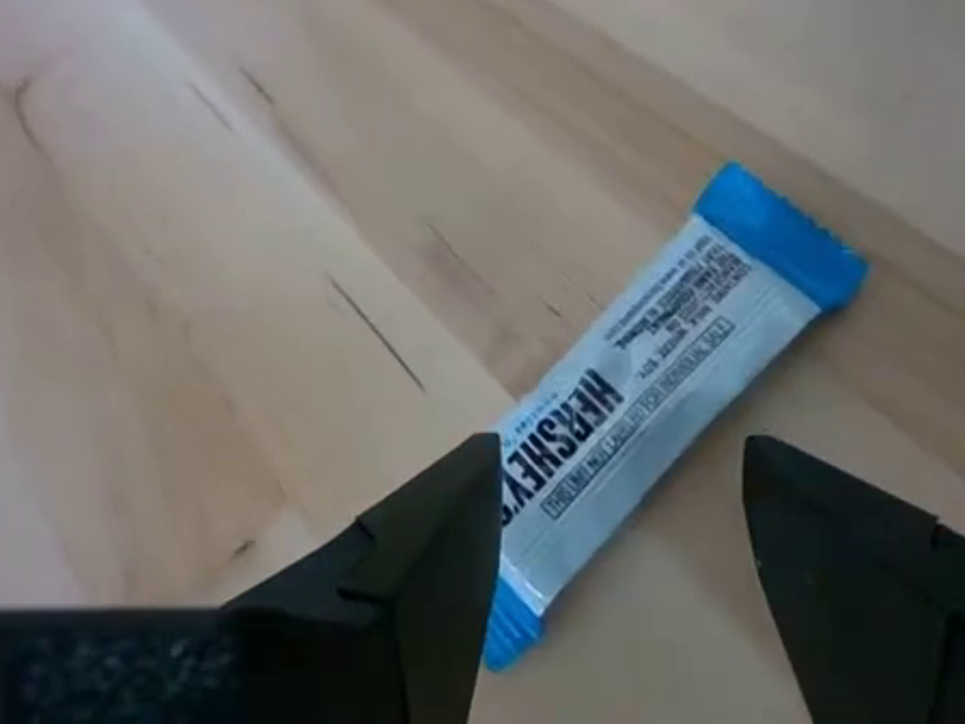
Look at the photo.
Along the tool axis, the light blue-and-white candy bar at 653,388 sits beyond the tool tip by 1.3 centimeters.
